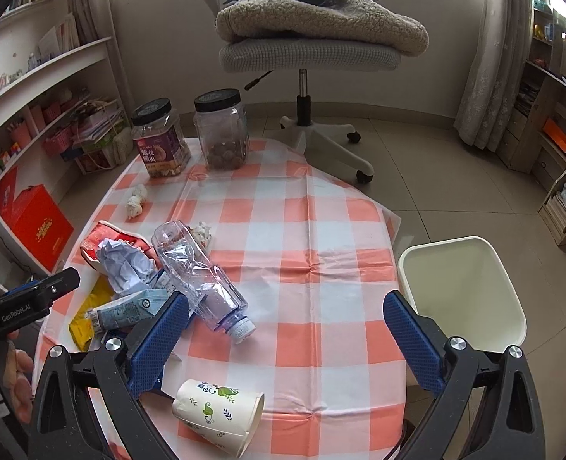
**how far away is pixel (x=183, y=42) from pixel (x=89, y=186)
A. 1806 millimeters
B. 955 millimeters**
B

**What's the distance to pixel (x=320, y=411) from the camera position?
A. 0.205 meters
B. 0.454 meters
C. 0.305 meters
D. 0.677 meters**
A

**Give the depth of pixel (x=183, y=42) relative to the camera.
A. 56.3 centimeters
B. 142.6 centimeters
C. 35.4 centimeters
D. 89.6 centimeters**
D

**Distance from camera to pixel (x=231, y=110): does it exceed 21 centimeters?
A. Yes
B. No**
A

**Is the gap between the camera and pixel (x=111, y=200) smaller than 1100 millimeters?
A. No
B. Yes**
B

